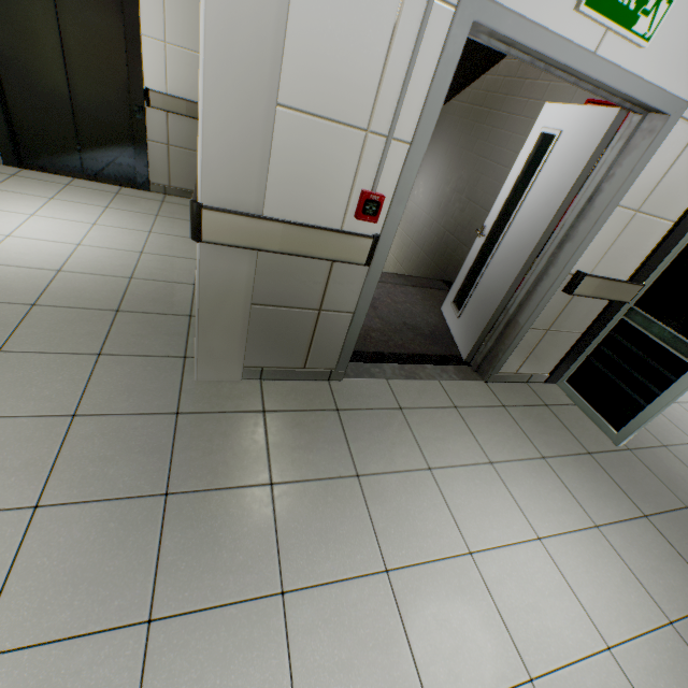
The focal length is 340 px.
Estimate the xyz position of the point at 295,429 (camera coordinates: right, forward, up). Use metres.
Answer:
(-0.31, 2.16, -0.54)

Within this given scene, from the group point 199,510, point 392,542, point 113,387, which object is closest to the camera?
point 199,510

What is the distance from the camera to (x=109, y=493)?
159 cm

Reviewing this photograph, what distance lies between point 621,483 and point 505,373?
1131 millimetres

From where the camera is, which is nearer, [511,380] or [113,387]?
[113,387]

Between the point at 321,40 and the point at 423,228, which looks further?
the point at 423,228

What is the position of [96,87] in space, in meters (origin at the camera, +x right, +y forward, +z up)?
(-2.80, 3.89, 2.90)

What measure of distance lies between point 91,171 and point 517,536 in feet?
19.2

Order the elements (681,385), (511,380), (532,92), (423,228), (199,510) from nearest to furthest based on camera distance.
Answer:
(199,510)
(681,385)
(511,380)
(532,92)
(423,228)

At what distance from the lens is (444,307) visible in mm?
3980

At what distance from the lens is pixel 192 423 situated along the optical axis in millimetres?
2000

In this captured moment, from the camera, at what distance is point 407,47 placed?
1442 mm

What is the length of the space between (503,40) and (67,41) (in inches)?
179

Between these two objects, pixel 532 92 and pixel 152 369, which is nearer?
pixel 152 369

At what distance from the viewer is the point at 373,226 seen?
1.91m

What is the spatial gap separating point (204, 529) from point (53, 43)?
16.7 feet

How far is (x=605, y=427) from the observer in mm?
2980

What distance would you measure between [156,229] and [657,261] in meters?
4.65

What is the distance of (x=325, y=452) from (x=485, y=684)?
1.22 m

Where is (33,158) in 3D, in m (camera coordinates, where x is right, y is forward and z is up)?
(-3.73, 4.14, 2.23)

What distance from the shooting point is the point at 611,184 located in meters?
2.20

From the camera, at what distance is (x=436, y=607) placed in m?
1.58

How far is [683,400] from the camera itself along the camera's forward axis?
3.90m
